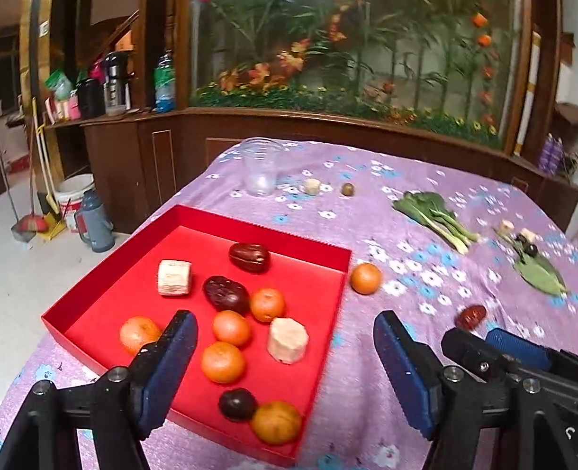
Using depth, how far is the spot at pixel <260, 40> from the spot at pixel <177, 22>? Report lengths in centimeters. 45.0 cm
Estimate the camera's range to the spot at pixel <506, 81>. Report lengths in centimeters. 109.3 cm
Tell me if the spot at pixel <260, 40> is beyond 80 cm from the camera. Write 1 for yes and 0 for no. 1
From this vantage point, how far off is the spot at pixel <168, 168>? Report lengths in centimeters. 148.9 cm
